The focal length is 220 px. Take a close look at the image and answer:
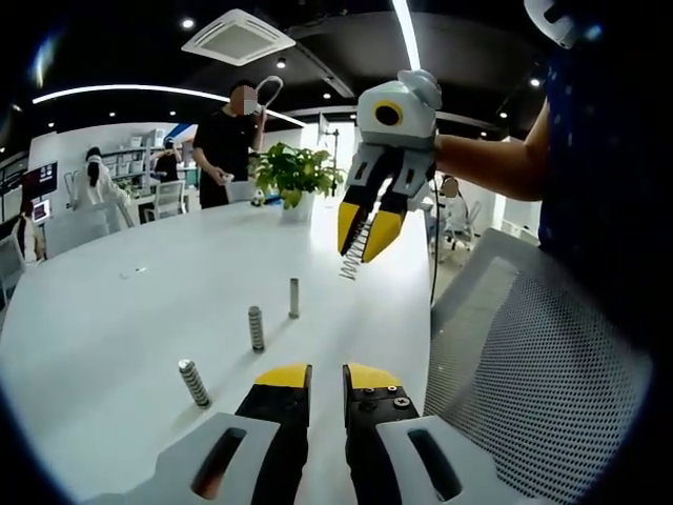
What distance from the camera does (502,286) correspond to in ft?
0.72

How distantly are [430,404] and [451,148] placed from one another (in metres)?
0.33

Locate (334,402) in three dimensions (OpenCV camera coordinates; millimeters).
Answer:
(2, 132, 179)

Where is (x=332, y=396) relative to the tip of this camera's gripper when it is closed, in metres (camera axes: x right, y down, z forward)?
(-0.004, 0.071, 0.071)

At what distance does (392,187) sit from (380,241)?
2.21 inches

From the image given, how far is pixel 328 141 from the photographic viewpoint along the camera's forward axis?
2217 millimetres

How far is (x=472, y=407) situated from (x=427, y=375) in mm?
74

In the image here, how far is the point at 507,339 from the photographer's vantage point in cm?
16.2

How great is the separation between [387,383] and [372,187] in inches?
7.19

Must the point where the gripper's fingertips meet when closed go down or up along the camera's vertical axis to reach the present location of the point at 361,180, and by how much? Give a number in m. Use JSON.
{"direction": "up", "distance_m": 0.139}

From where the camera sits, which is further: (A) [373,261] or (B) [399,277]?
(A) [373,261]

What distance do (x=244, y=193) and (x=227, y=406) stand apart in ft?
4.89

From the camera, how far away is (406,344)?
10.38 inches

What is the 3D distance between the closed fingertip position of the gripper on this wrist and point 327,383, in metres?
0.11

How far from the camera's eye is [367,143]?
223 millimetres

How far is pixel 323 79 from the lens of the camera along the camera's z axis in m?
3.12

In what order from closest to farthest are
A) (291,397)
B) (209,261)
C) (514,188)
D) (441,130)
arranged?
(291,397), (514,188), (209,261), (441,130)

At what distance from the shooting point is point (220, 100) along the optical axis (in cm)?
333.5

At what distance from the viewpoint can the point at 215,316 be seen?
28.1cm

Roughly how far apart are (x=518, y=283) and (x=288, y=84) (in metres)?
5.09

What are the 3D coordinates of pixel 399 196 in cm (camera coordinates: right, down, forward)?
(6.0, -6.0, 19.1)

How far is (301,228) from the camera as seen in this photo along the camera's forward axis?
0.80 metres

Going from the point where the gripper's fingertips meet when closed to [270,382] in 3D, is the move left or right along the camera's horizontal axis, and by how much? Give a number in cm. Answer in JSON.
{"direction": "left", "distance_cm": 3.0}

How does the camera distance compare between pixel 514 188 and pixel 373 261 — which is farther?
pixel 373 261

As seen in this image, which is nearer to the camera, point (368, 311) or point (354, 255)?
point (354, 255)

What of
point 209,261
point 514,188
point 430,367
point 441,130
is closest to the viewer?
point 430,367

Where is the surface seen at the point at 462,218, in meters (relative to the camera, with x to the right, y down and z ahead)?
(2.016, -0.678, 3.019)
